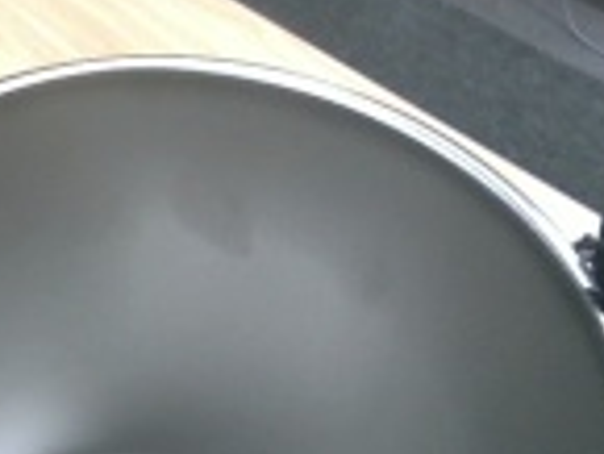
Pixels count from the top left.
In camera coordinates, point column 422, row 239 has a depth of 112 millimeters.
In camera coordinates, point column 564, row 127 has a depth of 1536 millimeters.
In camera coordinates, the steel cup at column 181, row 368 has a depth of 130 millimeters.
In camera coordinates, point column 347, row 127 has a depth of 113 millimeters.
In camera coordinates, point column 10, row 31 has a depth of 416 millimeters.
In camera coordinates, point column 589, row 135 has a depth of 1529 millimeters.
